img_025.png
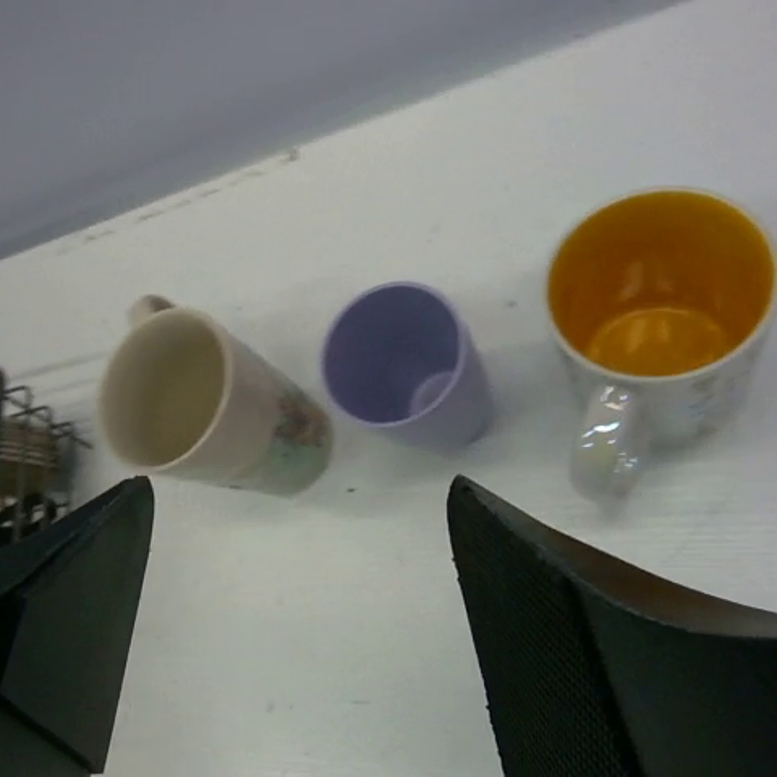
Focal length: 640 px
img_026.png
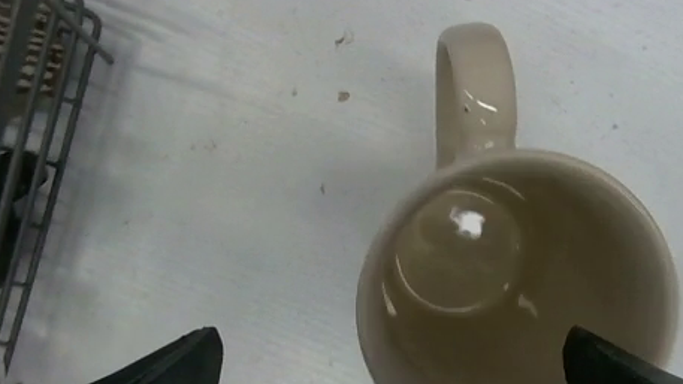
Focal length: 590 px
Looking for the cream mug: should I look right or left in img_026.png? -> Right
